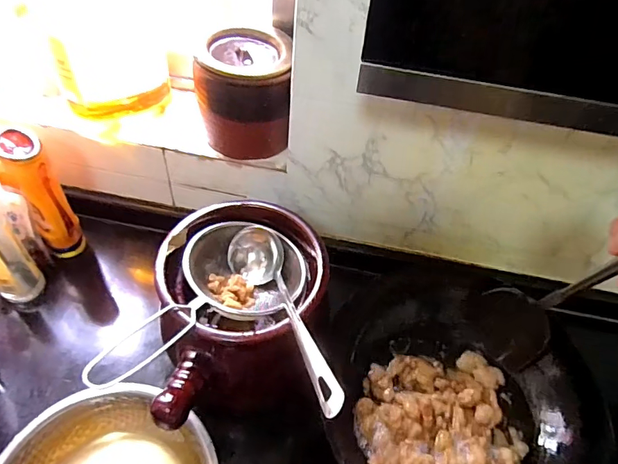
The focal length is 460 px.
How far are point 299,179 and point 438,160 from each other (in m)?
0.199

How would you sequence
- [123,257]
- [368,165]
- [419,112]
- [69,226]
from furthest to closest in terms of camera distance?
[123,257]
[69,226]
[368,165]
[419,112]

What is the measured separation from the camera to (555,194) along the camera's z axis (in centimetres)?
61.3

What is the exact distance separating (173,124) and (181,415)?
1.420ft

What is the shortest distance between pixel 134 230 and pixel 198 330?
1.324 ft

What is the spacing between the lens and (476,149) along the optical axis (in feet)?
1.930

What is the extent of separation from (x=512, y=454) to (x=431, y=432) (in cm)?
9.2

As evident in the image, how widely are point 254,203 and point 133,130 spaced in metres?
0.260

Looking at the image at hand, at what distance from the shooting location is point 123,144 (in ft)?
2.246

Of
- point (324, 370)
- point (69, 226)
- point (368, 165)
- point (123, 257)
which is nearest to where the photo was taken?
point (324, 370)

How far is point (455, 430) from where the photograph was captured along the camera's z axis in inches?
21.65

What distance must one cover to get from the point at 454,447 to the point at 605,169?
0.389 m

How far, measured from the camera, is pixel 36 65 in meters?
0.685

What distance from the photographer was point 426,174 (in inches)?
24.77

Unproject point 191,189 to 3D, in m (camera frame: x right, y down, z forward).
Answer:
(-0.193, -0.069, 0.755)

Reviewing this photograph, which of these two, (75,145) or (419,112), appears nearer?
(419,112)

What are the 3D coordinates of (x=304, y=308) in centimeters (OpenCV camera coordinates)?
(-0.5, 8.1, 48.5)

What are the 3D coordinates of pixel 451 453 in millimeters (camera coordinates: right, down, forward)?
(166, 256, 532)

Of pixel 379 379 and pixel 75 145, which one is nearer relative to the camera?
pixel 379 379

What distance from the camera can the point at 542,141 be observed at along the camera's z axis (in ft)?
1.834

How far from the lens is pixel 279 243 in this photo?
56.9cm

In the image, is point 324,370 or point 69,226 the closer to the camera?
point 324,370

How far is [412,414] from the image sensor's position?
547mm
